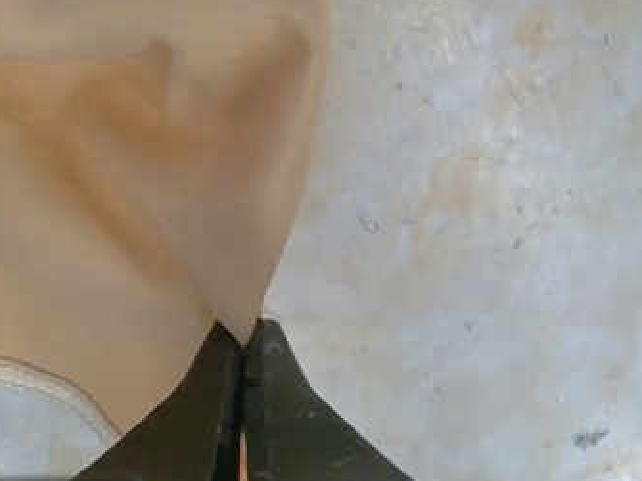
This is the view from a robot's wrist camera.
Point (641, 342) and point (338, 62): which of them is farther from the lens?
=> Point (641, 342).
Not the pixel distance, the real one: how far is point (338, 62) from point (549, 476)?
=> 6.0 inches.
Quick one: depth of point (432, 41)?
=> 9.3 inches.
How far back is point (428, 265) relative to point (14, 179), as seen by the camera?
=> 3.0 inches.
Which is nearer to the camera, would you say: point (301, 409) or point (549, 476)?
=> Point (301, 409).
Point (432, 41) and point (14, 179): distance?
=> 4.8 inches.
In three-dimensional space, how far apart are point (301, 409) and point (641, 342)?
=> 7.9 inches.
